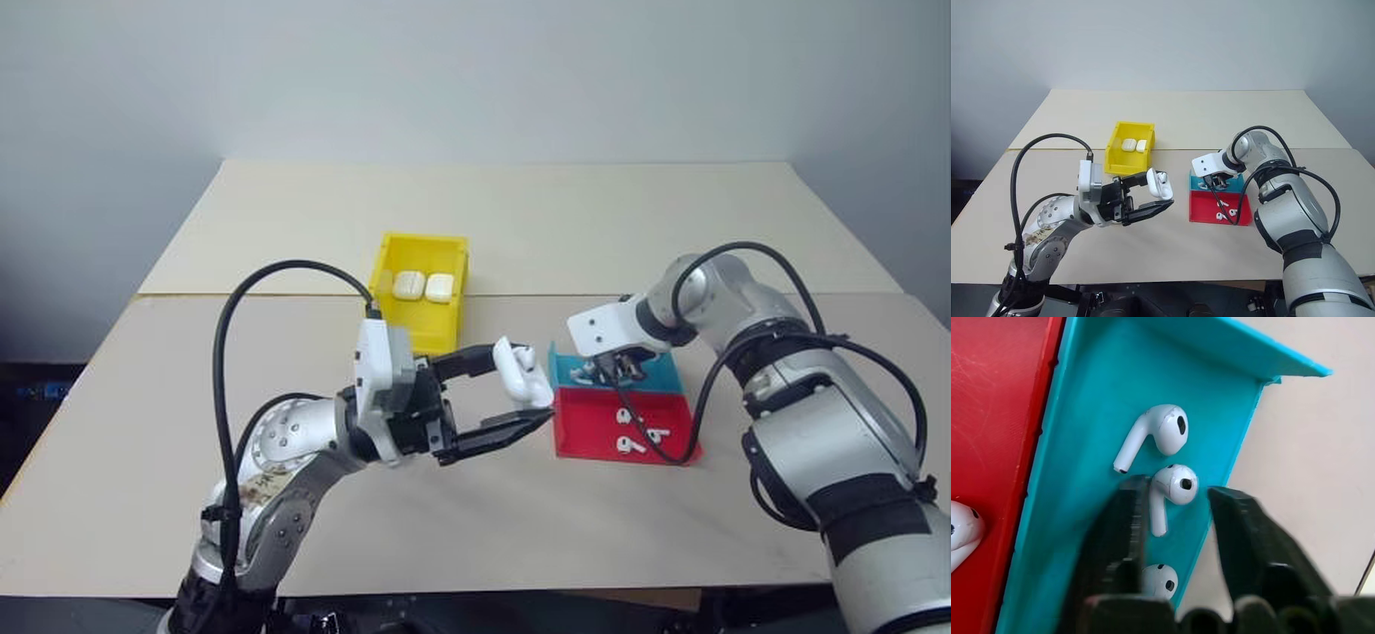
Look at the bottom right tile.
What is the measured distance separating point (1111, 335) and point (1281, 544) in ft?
0.254

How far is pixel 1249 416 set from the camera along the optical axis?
0.362 ft

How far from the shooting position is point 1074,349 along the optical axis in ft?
0.249

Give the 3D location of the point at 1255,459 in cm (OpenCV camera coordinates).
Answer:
(4.1, -0.7, 11.9)

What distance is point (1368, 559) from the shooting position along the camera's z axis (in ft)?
0.538

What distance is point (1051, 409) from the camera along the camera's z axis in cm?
7.2

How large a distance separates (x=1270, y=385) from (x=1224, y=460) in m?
0.038

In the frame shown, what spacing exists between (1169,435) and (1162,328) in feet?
0.110

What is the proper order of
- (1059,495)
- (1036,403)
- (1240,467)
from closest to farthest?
(1036,403), (1059,495), (1240,467)

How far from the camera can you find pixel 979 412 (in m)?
0.083

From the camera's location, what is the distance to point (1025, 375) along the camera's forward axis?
0.084 metres

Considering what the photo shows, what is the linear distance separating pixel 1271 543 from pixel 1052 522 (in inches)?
2.80

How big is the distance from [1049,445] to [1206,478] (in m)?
0.061

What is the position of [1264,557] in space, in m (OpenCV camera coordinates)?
(0.024, 0.020, 0.064)

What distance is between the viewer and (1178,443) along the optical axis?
9.1 cm

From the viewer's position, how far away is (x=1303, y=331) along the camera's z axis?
111mm

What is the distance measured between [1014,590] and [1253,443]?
0.105 meters

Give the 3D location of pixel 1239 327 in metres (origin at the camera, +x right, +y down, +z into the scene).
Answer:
(0.019, -0.037, 0.067)

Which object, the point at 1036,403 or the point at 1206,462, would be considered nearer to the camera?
the point at 1036,403

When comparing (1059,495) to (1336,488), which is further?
(1336,488)

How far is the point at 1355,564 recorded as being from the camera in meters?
0.161

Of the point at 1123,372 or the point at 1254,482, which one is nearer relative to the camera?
the point at 1123,372

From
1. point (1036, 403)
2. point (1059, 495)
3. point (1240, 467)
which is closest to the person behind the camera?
point (1036, 403)
